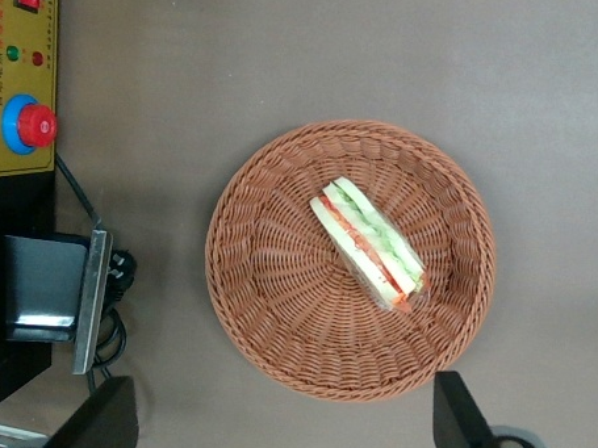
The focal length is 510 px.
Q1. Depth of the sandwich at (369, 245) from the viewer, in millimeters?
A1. around 469 millimeters

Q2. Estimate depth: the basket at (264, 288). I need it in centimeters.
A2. around 56.3 centimeters

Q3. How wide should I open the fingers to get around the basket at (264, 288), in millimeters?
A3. around 293 millimeters

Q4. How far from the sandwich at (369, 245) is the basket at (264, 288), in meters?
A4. around 0.157 meters

